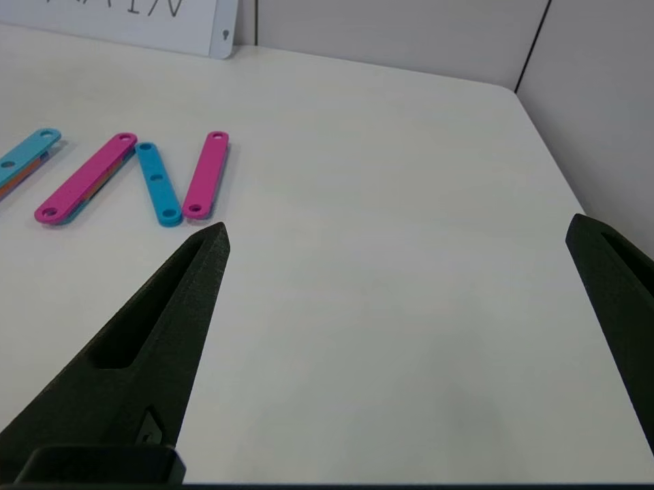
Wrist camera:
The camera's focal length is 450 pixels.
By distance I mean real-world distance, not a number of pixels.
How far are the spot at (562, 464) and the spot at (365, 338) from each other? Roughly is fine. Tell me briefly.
About 13 cm, straight-line.
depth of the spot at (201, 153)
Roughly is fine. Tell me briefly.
Its depth is about 40 cm.
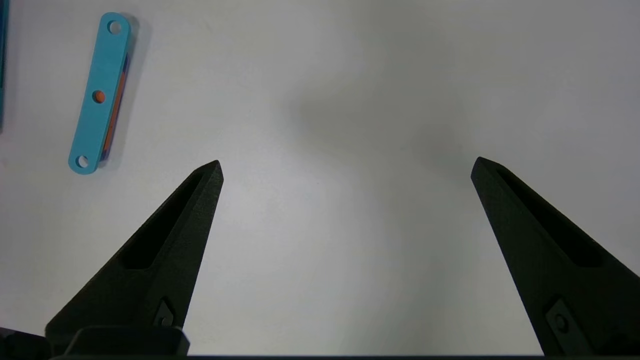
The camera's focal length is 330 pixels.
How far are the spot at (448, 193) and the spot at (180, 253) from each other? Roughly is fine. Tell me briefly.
About 23 cm, straight-line.
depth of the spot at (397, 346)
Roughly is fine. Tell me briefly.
Its depth is about 29 cm.
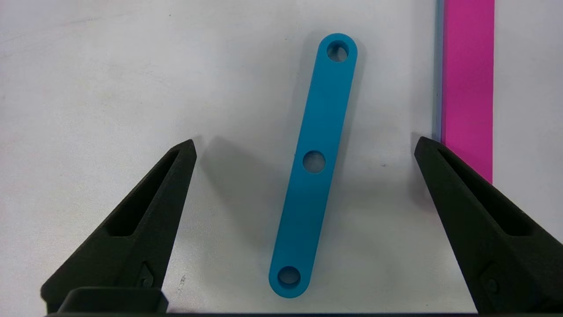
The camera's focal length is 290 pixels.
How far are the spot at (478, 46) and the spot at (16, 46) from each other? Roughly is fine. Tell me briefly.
About 22 cm, straight-line.
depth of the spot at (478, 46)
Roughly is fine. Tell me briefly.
Its depth is about 12 cm.
